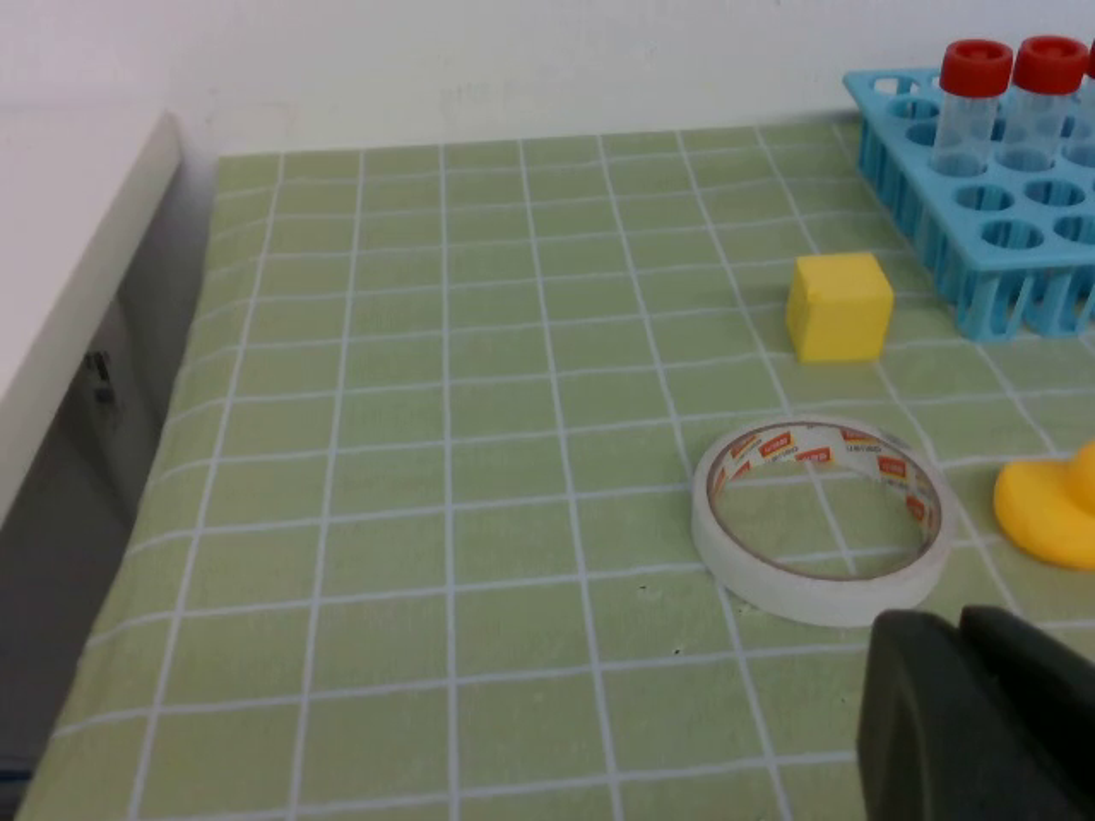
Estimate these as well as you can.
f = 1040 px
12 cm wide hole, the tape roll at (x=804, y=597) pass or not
yes
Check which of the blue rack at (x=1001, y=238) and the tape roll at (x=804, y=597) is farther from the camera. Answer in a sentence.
The blue rack is deeper.
